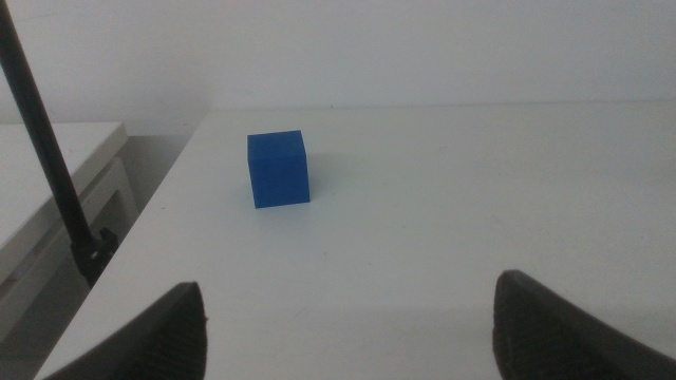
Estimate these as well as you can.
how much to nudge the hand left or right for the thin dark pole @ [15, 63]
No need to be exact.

Roughly 11 inches to the left.

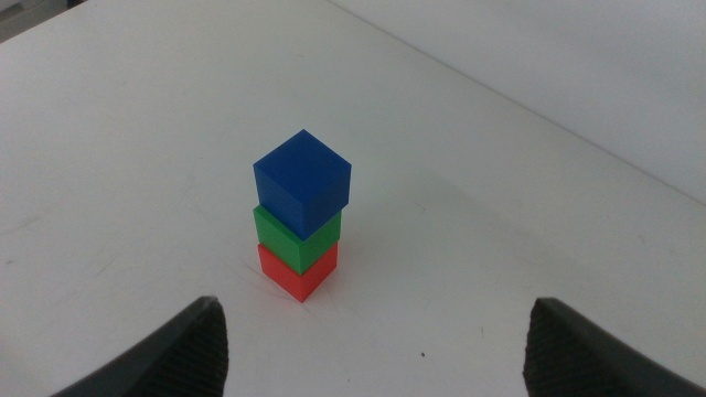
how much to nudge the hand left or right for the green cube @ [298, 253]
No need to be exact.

Roughly 2 inches to the left.

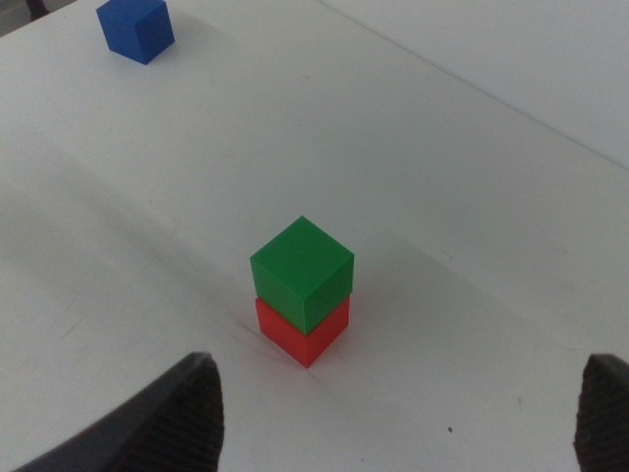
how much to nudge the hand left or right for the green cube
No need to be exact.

Roughly 2 inches to the left.

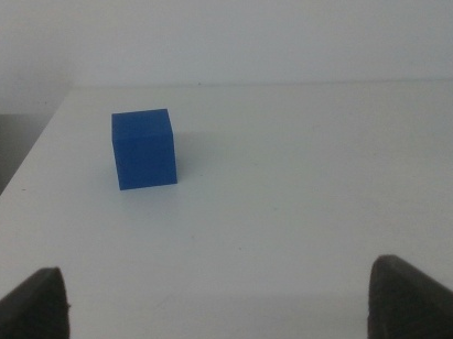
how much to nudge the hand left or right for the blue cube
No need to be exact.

Roughly 2 inches to the left.

